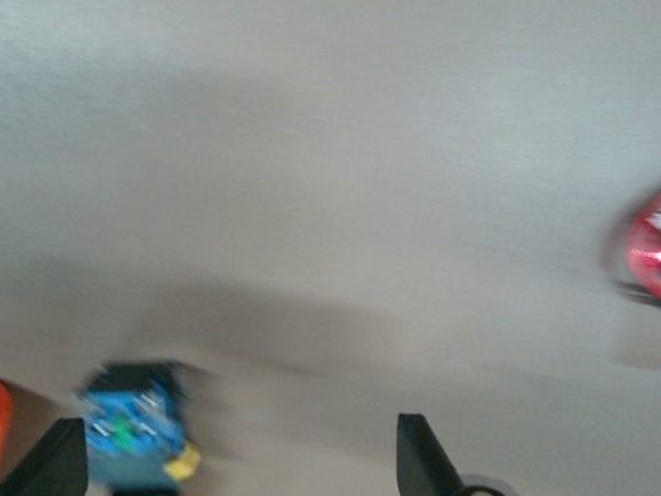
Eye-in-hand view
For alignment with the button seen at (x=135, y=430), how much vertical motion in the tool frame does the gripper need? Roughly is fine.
down by 16 mm
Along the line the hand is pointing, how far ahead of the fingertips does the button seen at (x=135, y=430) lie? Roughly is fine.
approximately 31 mm
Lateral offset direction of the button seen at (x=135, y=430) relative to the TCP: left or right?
left
